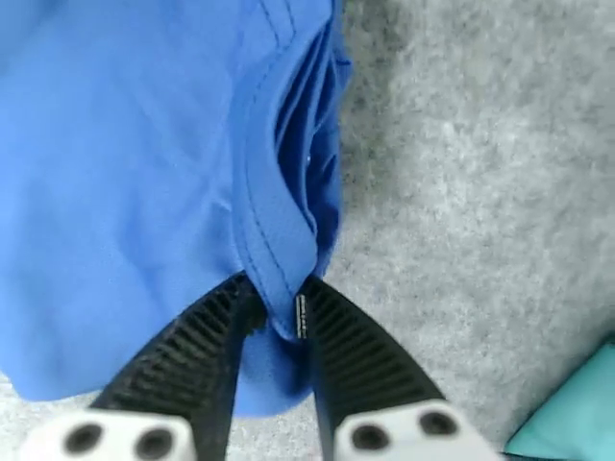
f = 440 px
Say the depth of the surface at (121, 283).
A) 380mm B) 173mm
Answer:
B
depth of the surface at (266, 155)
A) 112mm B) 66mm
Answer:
A
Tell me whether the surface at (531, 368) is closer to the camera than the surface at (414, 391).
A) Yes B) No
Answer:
B
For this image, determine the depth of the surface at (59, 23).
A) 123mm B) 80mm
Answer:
A
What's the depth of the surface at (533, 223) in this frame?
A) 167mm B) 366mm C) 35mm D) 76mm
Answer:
A
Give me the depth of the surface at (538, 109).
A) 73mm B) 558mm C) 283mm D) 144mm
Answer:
D
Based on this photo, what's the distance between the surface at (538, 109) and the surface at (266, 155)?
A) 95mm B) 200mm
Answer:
A
